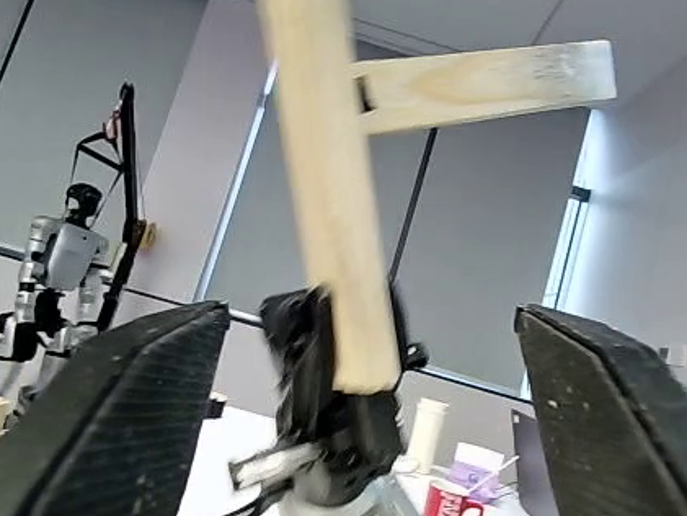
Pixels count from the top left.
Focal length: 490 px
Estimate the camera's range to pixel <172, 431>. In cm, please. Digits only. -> 7.9
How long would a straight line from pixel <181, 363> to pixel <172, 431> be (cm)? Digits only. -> 1.1
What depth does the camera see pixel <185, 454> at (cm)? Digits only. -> 8.4
